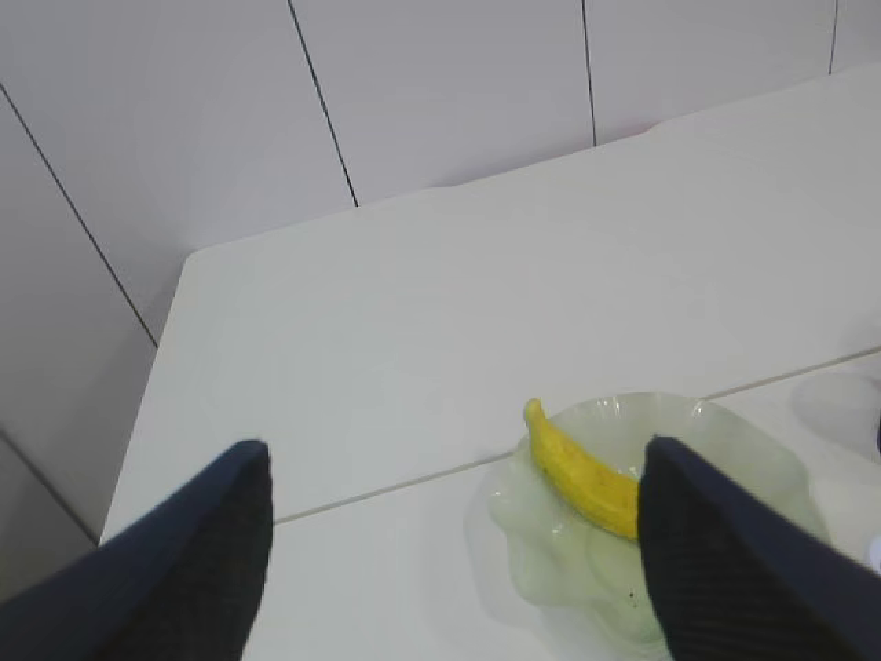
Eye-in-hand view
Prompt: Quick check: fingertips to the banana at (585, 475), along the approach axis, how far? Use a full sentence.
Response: The along-axis distance from the fingertips to the banana at (585, 475) works out to 337 mm.

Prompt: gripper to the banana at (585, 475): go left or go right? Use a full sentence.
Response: To reach the banana at (585, 475), the hand has to go right.

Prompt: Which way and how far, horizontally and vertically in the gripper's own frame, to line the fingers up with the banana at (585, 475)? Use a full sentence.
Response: To line the gripper up with the banana at (585, 475) in its own frame, it should move 105 mm right and 232 mm down.

